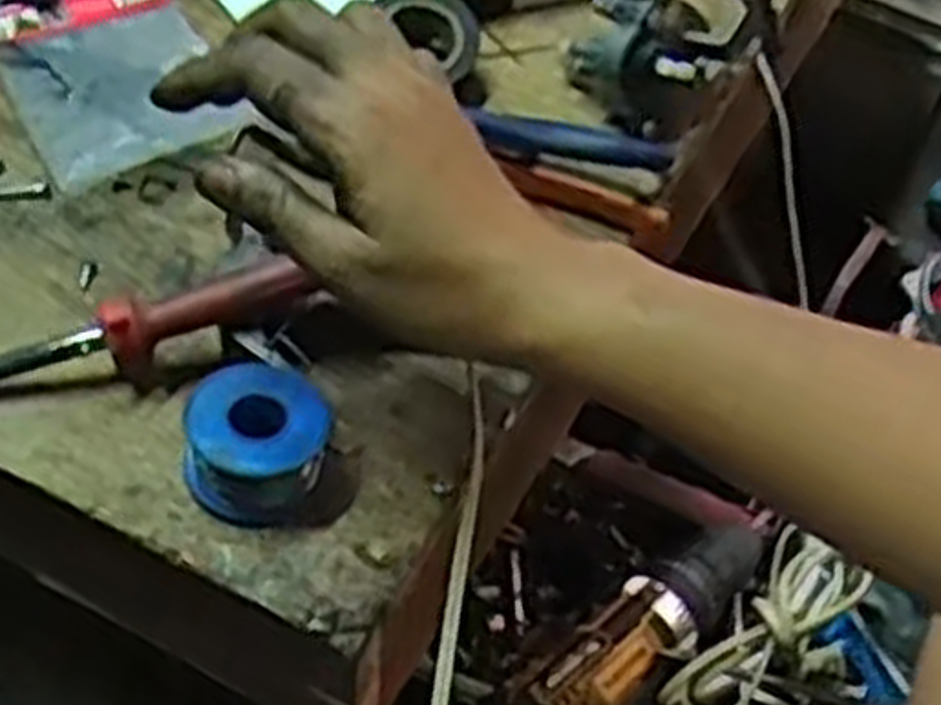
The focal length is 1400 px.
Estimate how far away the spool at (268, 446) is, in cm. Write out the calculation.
Opposite edges: (184, 482), (353, 483)
Actual span ≈ 6.4 cm
Apparent span = sqrt((353 - 184)^2 + (483 - 482)^2) = 169 px
Depth = focal length * actual span / apparent span = 1400 * 6.4 / 169 = 53.0 cm
